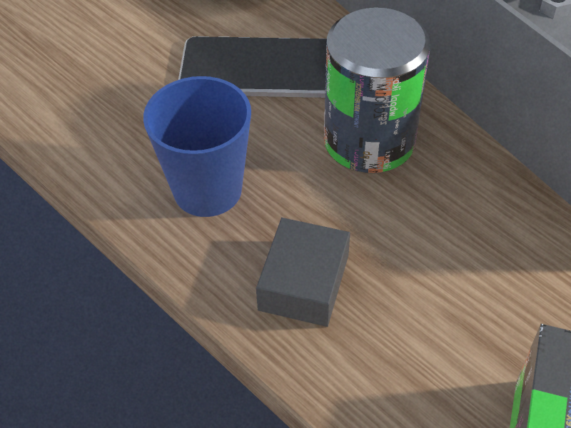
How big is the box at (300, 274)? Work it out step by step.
True size ≈ 6.8 cm
Endpoints: (290, 317), (313, 225)
Size in the image = √((313 − 290)² + (317 − 225)²) = 95 px
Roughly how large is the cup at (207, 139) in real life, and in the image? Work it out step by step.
True size ≈ 10.2 cm
Endpoints: (182, 78), (234, 204)
Size in the image = √((234 − 182)² + (204 − 78)²) = 136 px
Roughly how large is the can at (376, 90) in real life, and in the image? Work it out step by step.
True size ≈ 12.6 cm
Endpoints: (374, 173), (379, 7)
Size in the image = √((379 − 374)² + (173 − 7)²) = 166 px
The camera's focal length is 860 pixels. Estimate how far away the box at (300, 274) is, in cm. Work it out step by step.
Distance = focal length × true size ÷ size in the image = 860 × 6.8 ÷ 95 = 61.6 cm
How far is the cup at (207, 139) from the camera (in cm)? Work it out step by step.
Distance = focal length × true size ÷ size in the image = 860 × 10.2 ÷ 136 = 64.5 cm
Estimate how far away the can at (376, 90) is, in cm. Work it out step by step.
Distance = focal length × true size ÷ size in the image = 860 × 12.6 ÷ 166 = 65.3 cm
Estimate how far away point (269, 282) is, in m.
0.583
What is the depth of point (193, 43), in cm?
76.6
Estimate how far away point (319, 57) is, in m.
0.752
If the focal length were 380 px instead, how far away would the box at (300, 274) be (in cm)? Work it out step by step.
Distance = focal length × true size ÷ size in the image = 380 × 6.8 ÷ 95 = 27.2 cm
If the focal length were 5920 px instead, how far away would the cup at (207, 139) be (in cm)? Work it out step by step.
Distance = focal length × true size ÷ size in the image = 5920 × 10.2 ÷ 136 = 444.0 cm
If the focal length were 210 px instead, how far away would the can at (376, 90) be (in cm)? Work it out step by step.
Distance = focal length × true size ÷ size in the image = 210 × 12.6 ÷ 166 = 15.9 cm
